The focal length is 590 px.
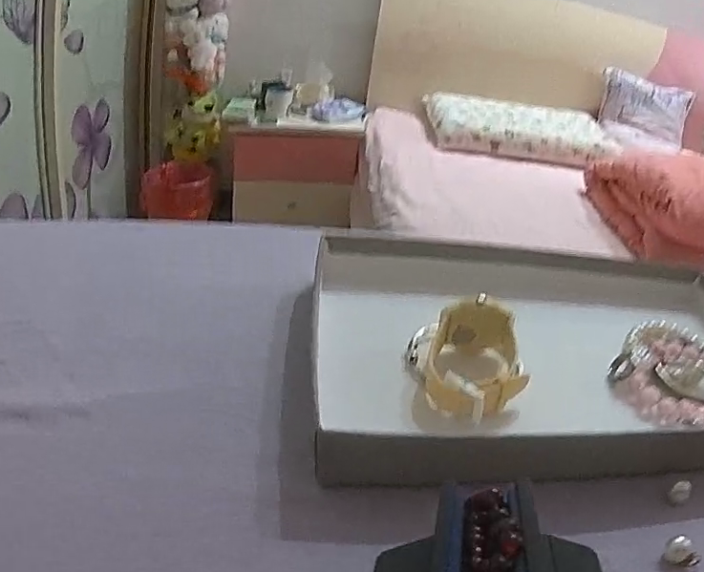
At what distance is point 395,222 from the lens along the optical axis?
1.38 metres

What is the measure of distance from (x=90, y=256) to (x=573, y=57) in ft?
7.07

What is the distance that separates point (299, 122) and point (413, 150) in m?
0.44

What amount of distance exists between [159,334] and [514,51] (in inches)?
82.76

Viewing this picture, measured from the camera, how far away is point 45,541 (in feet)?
0.73

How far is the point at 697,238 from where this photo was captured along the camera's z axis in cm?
116.2

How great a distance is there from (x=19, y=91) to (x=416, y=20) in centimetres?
142.9

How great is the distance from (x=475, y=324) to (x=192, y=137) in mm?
1940

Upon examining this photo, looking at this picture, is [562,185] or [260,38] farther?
[260,38]

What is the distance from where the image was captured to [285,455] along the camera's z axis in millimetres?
282

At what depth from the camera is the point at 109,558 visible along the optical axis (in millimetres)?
219

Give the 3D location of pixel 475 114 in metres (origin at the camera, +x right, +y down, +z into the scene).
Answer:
(0.404, -0.602, 1.948)

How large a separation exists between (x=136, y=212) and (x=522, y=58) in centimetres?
159.3

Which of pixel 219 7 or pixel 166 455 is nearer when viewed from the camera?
pixel 166 455

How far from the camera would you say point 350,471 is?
25.9 cm

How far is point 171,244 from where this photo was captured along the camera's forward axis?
0.48 metres

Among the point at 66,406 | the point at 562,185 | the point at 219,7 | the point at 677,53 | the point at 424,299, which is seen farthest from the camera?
the point at 677,53

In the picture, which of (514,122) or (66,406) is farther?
(514,122)

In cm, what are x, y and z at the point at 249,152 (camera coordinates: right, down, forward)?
(-36.7, -46.5, 199.9)

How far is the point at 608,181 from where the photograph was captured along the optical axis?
1.54 meters

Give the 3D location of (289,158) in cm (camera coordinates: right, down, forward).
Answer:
(-22.6, -44.2, 200.7)

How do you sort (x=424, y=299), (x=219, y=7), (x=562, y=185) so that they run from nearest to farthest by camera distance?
(x=424, y=299) < (x=562, y=185) < (x=219, y=7)

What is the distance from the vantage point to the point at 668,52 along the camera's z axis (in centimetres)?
207.4
